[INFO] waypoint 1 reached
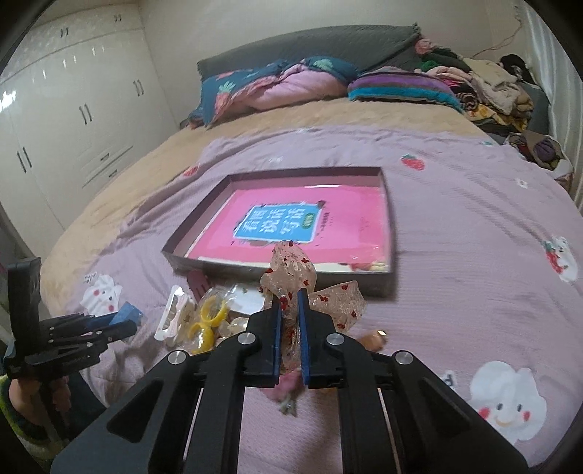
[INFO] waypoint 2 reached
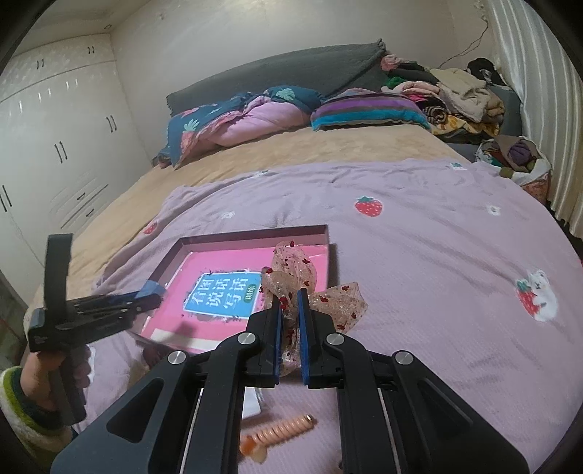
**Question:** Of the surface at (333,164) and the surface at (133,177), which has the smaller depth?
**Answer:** The surface at (333,164)

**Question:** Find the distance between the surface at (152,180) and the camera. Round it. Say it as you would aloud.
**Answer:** One hundred twenty-two centimetres

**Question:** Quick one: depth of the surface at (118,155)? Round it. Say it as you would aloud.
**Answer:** One hundred ninety centimetres

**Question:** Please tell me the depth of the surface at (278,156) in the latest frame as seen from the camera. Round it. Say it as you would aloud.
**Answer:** Eighty-three centimetres

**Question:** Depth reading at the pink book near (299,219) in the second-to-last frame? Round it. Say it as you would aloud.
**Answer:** Thirty-three centimetres

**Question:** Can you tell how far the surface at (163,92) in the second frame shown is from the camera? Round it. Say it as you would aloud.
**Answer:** One hundred eighty-one centimetres

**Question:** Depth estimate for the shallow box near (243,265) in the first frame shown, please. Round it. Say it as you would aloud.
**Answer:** Twenty-four centimetres

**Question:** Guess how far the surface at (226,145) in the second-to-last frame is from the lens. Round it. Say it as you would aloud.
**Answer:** Sixty-seven centimetres

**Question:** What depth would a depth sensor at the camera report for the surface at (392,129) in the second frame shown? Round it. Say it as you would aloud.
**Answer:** Eighty-six centimetres

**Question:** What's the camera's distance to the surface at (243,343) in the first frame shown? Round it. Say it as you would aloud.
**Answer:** Seven centimetres

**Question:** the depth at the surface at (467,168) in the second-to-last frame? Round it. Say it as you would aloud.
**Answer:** Thirty-four centimetres

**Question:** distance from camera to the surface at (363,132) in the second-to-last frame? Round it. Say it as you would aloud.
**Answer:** Fifty-six centimetres

